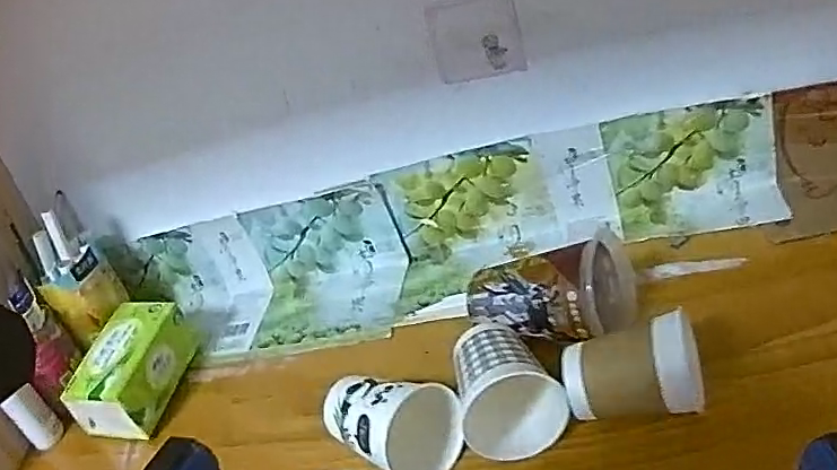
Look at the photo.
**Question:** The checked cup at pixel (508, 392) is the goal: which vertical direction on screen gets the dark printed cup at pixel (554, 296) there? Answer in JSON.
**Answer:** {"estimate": "down"}

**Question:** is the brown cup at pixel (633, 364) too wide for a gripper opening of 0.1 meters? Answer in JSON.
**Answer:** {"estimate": false}

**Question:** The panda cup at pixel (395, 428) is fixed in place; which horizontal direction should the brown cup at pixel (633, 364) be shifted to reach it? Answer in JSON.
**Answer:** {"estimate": "left"}

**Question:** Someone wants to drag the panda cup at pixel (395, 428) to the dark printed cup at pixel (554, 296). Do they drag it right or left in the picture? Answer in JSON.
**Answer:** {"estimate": "right"}

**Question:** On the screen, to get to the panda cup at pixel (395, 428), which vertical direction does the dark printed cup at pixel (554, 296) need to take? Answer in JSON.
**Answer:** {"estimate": "down"}

